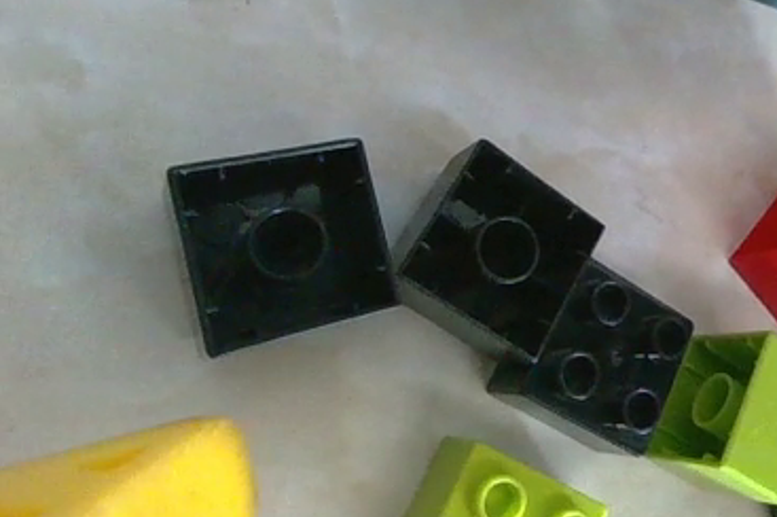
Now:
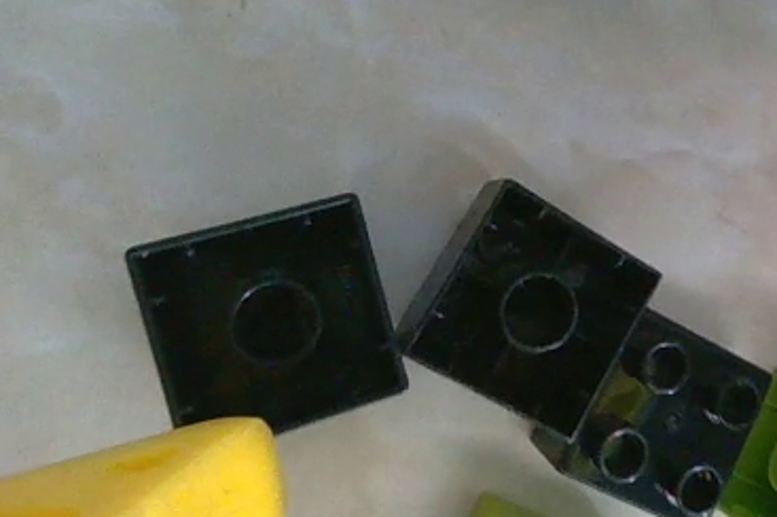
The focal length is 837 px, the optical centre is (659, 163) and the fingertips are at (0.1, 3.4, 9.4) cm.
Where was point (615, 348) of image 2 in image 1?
[568, 285]
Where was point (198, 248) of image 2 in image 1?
[229, 173]
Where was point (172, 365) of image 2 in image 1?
[201, 268]
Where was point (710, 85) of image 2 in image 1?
[628, 100]
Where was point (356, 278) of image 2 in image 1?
[357, 211]
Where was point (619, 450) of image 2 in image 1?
[575, 371]
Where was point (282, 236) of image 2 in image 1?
[297, 171]
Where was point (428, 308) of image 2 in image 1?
[417, 239]
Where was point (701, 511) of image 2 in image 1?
[644, 429]
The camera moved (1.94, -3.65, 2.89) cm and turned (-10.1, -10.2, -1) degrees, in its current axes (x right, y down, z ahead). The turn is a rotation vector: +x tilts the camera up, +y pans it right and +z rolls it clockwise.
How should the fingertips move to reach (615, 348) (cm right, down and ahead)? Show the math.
In image 1: (568, 285)
Lens distortion: small
With the camera's turn undone = (568, 285) rotated by (10.1, 10.2, 1) degrees = (717, 136)
Shift in y = 136 − 348 = -212 px
Pixels from centre = 136 − 163 = -27 px
Depth = (focal length × move down − pixels from centre × move ahead) / shift = (837 × (-3.65) − (-27) × 2.89) / (-212) = (-3055.05 − (-78.03)) / (-212) = -2977.02 / (-212) = 14.0 cm
Right of the camera = (x − centre x) × depth / focal length = (615 − 659) × 14.0 / 837 = -0.7 cm
Down from the camera = (y − centre y) × depth / focal length = (348 − 163) × 14.0 / 837 = 3.1 cm
From the fingertips = (right, down, depth) − fingertips = (-0.7, 3.1, 14.0) − (0.1, 3.4, 9.4) = (-0.8, -0.3, 4.6) cm
Between the fingers? no
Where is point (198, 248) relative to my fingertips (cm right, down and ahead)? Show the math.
In image 1: (229, 173)
Lens distortion: small
With the camera's turn undone = (229, 173) rotated by (10.1, 10.2, 1) degrees = (400, 23)
Shift in y = 23 − 248 = -225 px
Pixels from centre = 23 − 163 = -140 px
Depth = (focal length × move down − pixels from centre × move ahead) / shift = (837 × (-3.65) − (-140) × 2.89) / (-225) = (-3055.05 − (-404.6)) / (-225) = -2650.45 / (-225) = 11.8 cm
Right of the camera = (x − centre x) × depth / focal length = (198 − 659) × 11.8 / 837 = -6.5 cm
Down from the camera = (y − centre y) × depth / focal length = (248 − 163) × 11.8 / 837 = 1.2 cm
From the fingertips = (right, down, depth) − fingertips = (-6.5, 1.2, 11.8) − (0.1, 3.4, 9.4) = (-6.6, -2.2, 2.4) cm
Between the fingers? no
